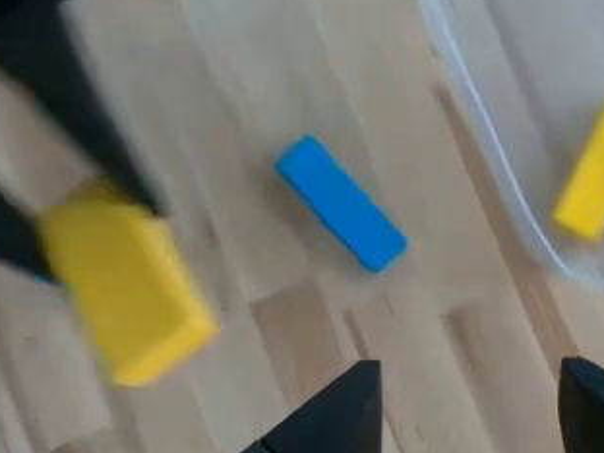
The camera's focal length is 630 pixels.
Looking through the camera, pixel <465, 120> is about 33.2 centimeters away.
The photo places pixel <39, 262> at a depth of 20.1 centimeters.
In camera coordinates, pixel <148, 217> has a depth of 20.3 centimeters.
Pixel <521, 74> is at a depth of 33.0 centimeters.
